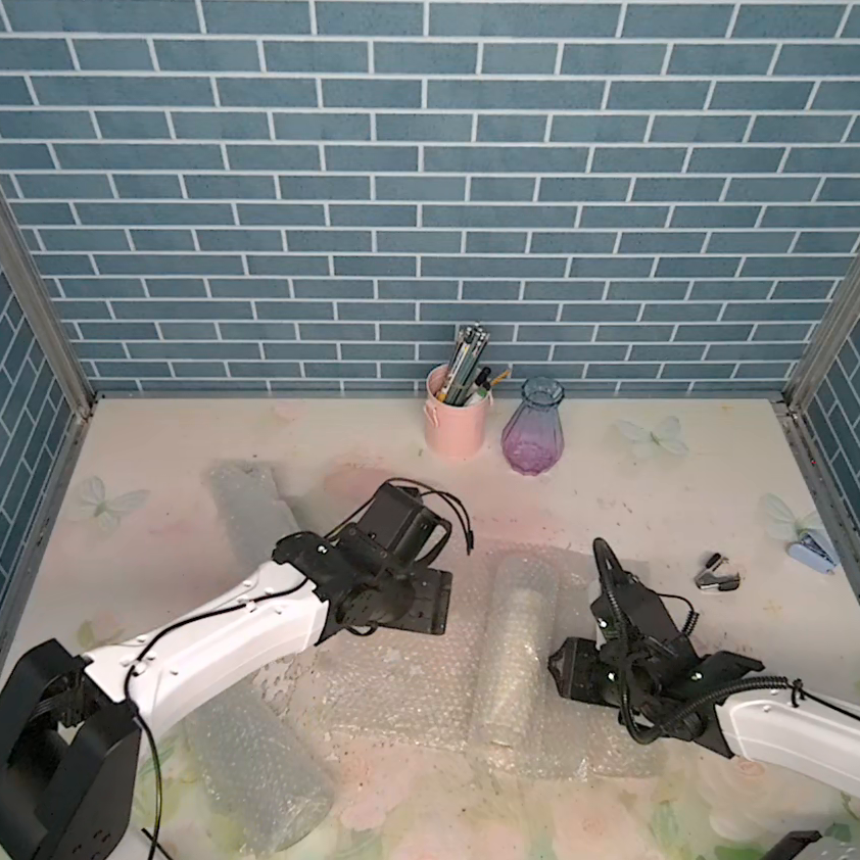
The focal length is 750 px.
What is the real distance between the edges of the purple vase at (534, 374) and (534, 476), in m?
0.152
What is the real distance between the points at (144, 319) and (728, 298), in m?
0.886
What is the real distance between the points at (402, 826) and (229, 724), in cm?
22.0
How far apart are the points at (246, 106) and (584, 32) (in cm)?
40.1
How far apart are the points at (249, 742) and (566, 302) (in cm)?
75.1
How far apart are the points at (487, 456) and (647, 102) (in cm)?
52.1
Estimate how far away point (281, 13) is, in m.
0.824
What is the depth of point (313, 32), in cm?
84.1
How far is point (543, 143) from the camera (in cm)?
94.2
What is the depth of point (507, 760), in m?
0.861
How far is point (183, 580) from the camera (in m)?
1.026
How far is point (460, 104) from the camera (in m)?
0.902
